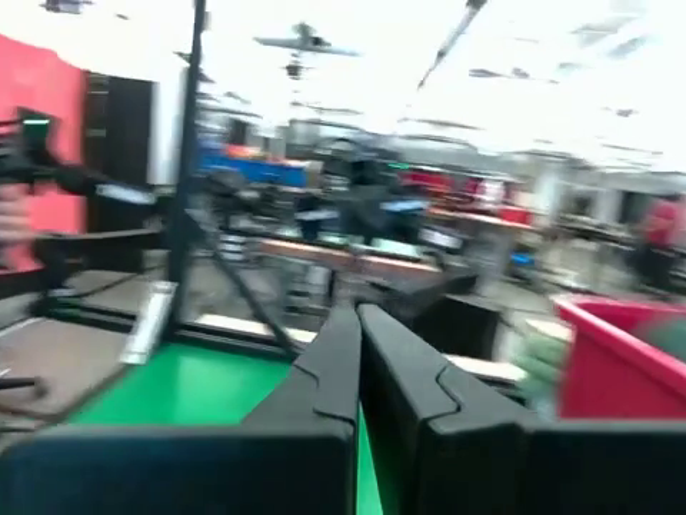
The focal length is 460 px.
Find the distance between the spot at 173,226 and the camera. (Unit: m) 0.783 m.
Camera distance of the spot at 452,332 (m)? 2.545 m.
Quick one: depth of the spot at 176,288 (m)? 0.804 m.
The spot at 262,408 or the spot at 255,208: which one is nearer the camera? The spot at 262,408.
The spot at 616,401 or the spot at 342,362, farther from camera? The spot at 616,401.
